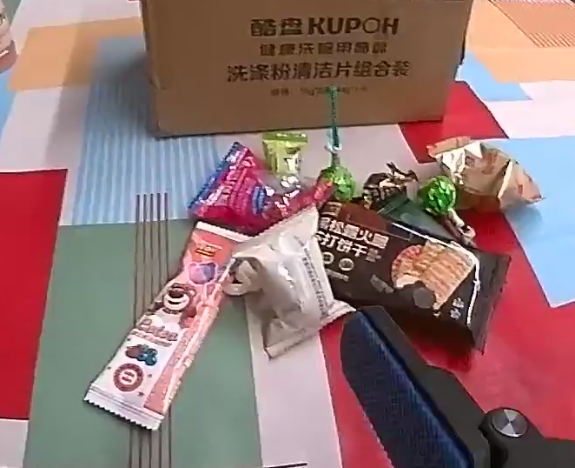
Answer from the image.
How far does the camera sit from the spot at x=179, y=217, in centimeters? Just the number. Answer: 32.9
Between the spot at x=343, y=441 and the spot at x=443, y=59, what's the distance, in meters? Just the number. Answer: 0.268
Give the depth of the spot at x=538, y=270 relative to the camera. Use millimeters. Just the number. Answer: 325
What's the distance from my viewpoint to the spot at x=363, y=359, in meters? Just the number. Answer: 0.112
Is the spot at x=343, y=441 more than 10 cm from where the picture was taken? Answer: yes
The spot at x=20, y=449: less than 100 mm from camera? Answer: no
